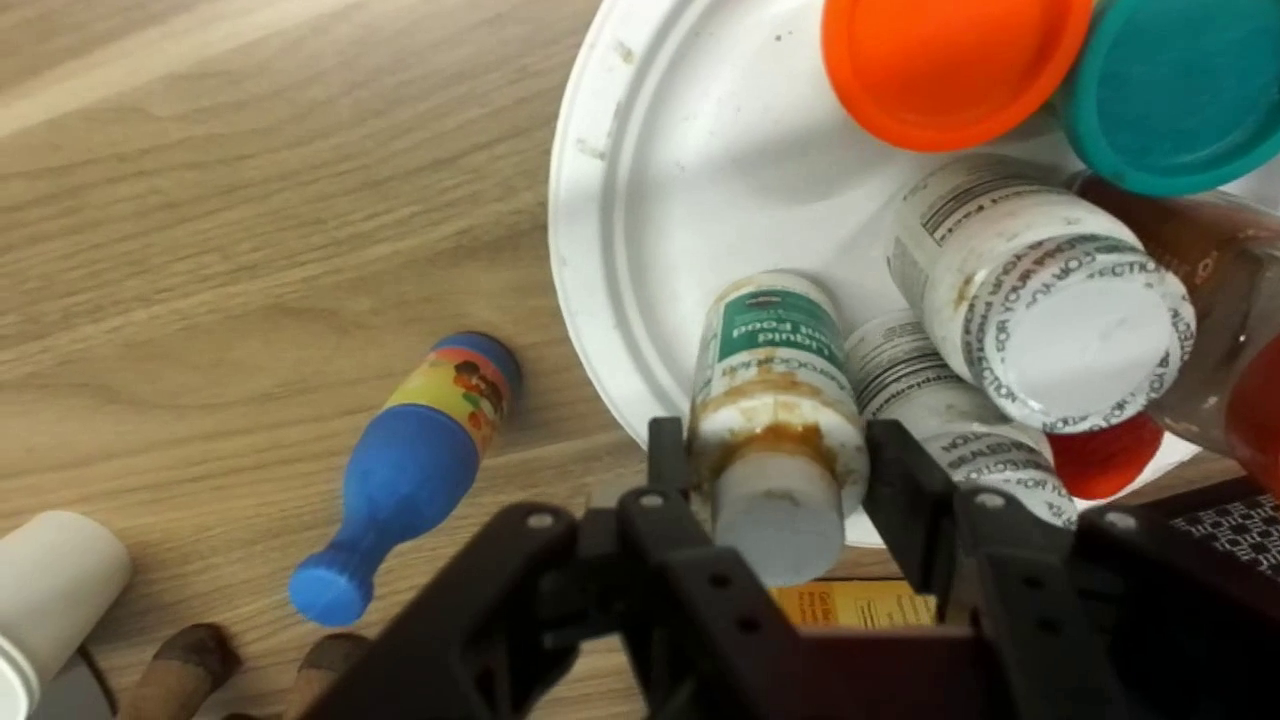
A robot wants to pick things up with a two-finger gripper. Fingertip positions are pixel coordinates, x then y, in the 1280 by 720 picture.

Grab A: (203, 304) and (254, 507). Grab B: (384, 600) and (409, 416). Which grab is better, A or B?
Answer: B

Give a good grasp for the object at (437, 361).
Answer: [[299, 487], [467, 518]]

